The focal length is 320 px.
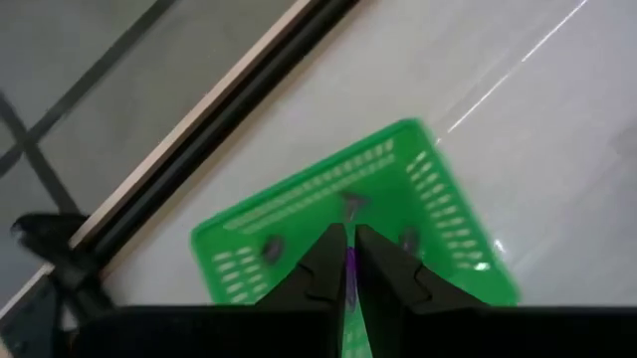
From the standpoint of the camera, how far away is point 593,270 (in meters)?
0.202

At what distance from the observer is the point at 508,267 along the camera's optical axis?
8.29 inches

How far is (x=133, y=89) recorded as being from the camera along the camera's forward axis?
1.291 meters

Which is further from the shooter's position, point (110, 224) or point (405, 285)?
point (110, 224)

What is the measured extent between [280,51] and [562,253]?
0.240 m

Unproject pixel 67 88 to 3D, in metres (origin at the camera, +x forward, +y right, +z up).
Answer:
(1.363, -1.087, 0.402)

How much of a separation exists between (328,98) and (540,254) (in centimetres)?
18.1

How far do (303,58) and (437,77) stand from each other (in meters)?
0.104

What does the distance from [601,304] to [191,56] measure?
1382 millimetres

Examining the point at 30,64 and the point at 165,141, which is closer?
the point at 165,141

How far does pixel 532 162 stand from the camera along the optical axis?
21.7cm

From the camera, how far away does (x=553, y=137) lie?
0.710 ft

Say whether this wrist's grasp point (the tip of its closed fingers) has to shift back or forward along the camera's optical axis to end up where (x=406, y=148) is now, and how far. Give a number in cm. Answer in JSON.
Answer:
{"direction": "forward", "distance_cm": 8.9}

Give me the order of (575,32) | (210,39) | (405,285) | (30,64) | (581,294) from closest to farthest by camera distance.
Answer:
(405,285) → (581,294) → (575,32) → (210,39) → (30,64)

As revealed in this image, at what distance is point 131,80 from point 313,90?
134.0cm

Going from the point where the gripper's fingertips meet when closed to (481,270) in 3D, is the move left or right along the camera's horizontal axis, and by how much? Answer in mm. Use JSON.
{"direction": "right", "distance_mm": 78}

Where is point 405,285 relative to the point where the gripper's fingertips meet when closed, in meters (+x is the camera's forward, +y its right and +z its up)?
(-0.044, 0.007, -0.002)

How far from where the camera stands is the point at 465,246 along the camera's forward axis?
185mm

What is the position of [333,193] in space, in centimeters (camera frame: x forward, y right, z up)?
(22.8, 0.9, -0.8)

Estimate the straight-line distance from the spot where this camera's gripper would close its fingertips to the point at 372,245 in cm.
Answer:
2.3

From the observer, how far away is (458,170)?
22.5 centimetres

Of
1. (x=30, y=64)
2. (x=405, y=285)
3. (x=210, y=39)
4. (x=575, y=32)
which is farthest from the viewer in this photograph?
(x=30, y=64)

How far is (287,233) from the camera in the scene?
23.6 centimetres

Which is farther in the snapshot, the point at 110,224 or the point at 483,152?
the point at 110,224

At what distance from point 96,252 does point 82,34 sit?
159.2 centimetres

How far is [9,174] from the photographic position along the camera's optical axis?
1.358 metres

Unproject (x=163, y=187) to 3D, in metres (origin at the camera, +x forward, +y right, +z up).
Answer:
(0.250, -0.123, -0.004)
